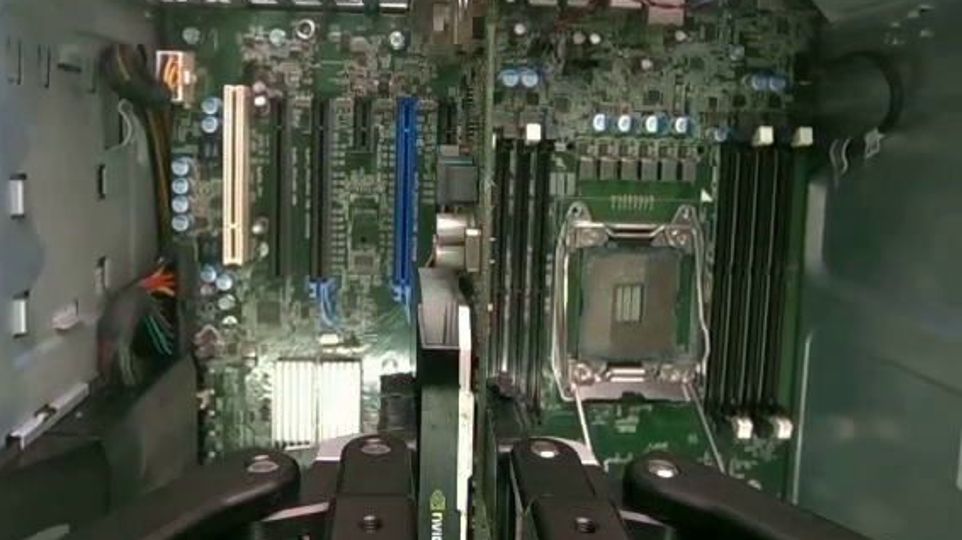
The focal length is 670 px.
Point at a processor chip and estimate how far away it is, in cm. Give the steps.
Location: (628, 320)
Edge pixels: (626, 361), (631, 251)
Size in pixels = √((631 - 626)² + (361 - 251)²) = 110 px
Physical size ≈ 5.7 cm
Distance from the camera = focal length × physical size / size in pixels = 670 × 5.7 / 110 = 34.7 cm
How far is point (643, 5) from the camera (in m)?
0.304
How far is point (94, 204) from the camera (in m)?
0.267
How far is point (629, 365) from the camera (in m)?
0.342
